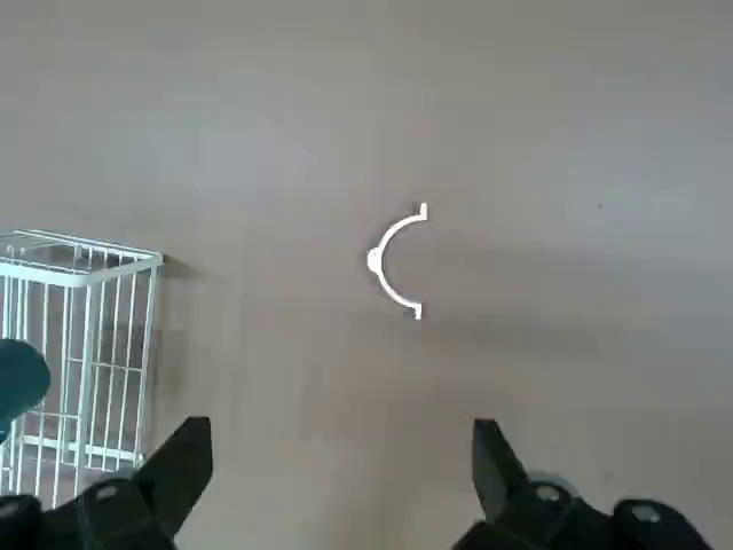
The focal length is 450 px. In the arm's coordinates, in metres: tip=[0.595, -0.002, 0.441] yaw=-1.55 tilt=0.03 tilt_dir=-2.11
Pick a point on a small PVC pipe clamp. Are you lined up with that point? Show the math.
Small PVC pipe clamp: pixel (375, 260)
Spot straight below the gripper: (360, 272)
Offset right in the picture: about 0.019 m
Offset up in the picture: about 0.017 m
Picture right, in the arm's axes = (cos(yaw), sin(yaw)) = (cos(-1.55), sin(-1.55)) = (0.021, -1.000)
Picture up, in the arm's axes = (-sin(yaw), cos(yaw)) = (1.000, 0.021)
Move = offset right * picture right + offset up * picture up = 0.019 * (0.021, -1.000) + 0.017 * (1.000, 0.021) = (0.017, -0.019) m
Goal = tip + move = (0.595, -0.002) + (0.017, -0.019) = (0.612, -0.021) m
Length of the move = sqrt(0.017^2 + (-0.019)^2) = 0.025 m
Lined up (within 0.02 m)? 0.025 >= 0.02, so no
